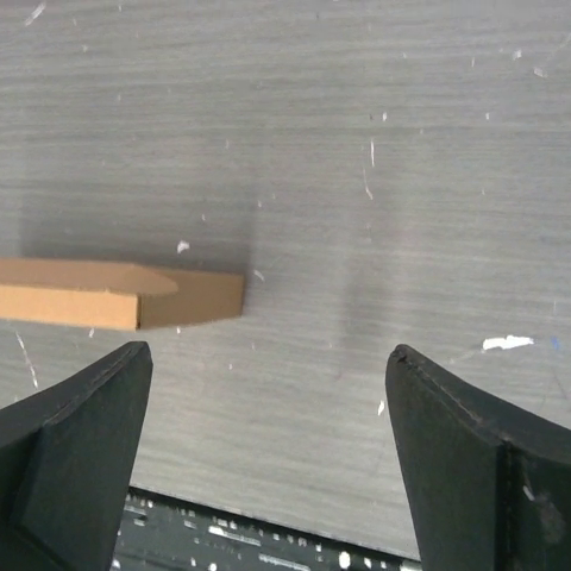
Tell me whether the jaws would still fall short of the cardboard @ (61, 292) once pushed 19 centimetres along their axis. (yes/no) no
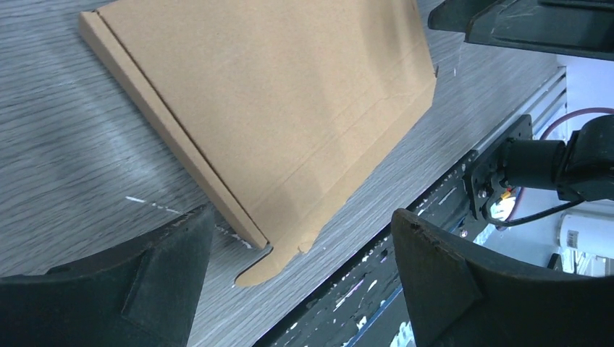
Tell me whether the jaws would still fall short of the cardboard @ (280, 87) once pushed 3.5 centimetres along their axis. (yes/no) yes
